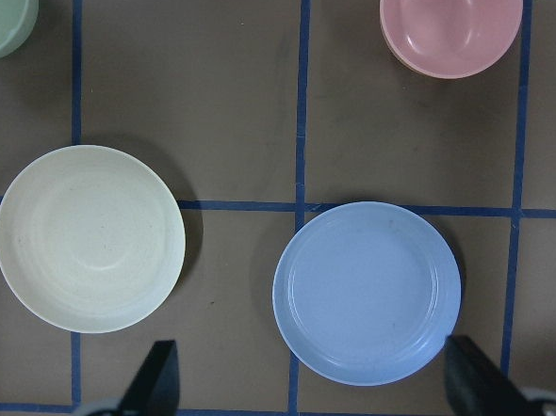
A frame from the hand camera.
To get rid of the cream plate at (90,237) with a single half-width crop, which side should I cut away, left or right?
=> Left.
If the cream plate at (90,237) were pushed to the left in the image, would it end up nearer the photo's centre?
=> No.
